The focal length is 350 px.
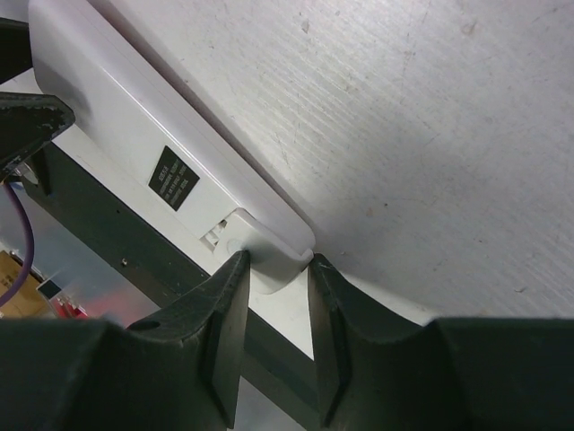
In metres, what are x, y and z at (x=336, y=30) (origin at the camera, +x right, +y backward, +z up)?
(0.013, -0.088, 0.046)

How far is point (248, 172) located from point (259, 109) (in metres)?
0.02

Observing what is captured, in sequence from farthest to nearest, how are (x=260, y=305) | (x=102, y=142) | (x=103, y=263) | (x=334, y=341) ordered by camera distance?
(x=103, y=263) → (x=260, y=305) → (x=102, y=142) → (x=334, y=341)

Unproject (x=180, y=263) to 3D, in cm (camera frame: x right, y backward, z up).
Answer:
(-7.3, -24.6, -3.4)

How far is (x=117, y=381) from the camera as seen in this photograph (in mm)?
36

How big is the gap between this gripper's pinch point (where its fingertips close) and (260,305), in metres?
0.08

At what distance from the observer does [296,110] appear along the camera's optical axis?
11.1 centimetres

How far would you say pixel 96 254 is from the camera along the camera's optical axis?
356 mm

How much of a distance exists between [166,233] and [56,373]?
204 millimetres

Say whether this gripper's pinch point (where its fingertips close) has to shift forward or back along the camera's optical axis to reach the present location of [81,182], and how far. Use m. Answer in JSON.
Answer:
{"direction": "forward", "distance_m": 0.105}

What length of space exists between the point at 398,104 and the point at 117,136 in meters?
0.11

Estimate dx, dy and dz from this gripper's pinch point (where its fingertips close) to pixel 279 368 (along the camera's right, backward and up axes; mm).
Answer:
(-1, -118, -98)

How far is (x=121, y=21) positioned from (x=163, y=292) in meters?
0.22

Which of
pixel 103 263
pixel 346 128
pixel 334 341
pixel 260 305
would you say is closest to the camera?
pixel 334 341

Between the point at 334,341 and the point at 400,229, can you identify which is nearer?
the point at 334,341

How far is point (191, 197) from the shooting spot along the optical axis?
142mm

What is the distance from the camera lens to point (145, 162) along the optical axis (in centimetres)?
14.5

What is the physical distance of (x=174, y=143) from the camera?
0.13 meters

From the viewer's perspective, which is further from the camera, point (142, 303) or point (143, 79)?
point (142, 303)

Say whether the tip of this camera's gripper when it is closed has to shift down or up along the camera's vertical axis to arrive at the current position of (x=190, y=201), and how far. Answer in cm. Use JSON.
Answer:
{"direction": "up", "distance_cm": 2.4}

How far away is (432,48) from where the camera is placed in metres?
0.08

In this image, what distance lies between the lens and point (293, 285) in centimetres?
17.9

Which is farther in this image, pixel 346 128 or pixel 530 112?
pixel 346 128

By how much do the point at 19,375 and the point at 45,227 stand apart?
0.47 meters

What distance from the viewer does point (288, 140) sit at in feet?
0.39

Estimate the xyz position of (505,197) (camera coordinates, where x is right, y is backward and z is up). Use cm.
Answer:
(5.7, -9.1, 0.4)

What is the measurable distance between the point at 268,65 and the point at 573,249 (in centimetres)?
9.7
